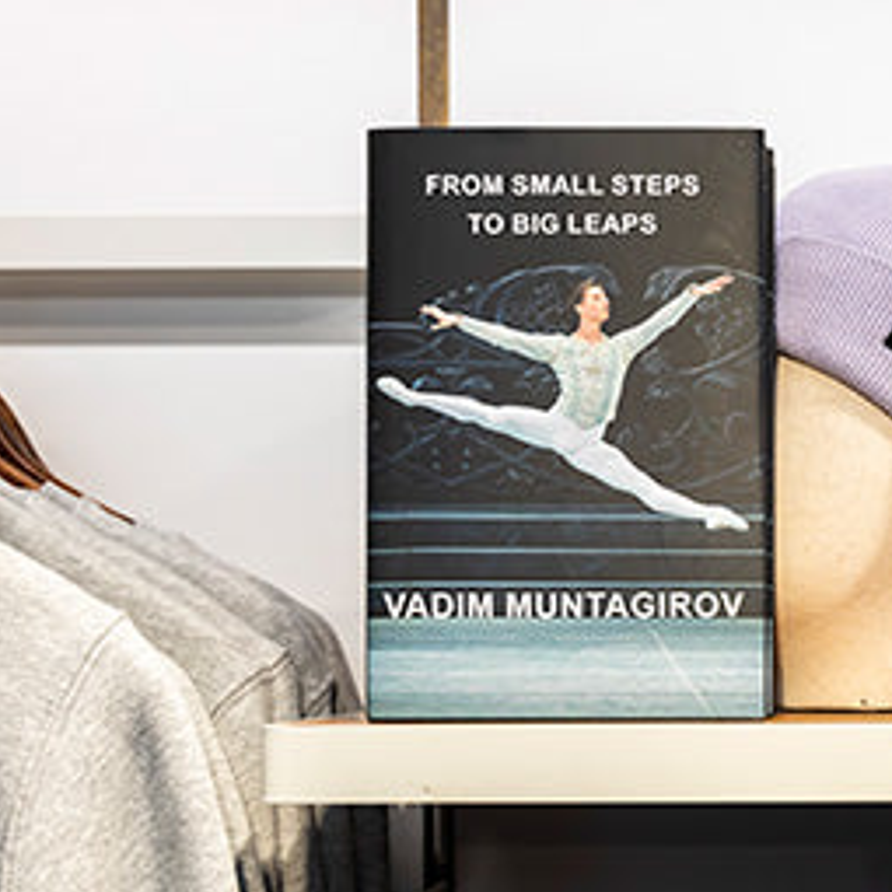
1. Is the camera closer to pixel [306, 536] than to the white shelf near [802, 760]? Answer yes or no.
No
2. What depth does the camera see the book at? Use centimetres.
91.3
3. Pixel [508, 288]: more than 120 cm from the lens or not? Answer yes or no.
No
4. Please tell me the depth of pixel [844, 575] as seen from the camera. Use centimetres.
99.0
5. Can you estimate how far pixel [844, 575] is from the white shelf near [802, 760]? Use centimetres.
12.1
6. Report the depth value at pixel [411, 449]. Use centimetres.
91.2
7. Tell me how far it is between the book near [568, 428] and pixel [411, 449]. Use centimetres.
6.6
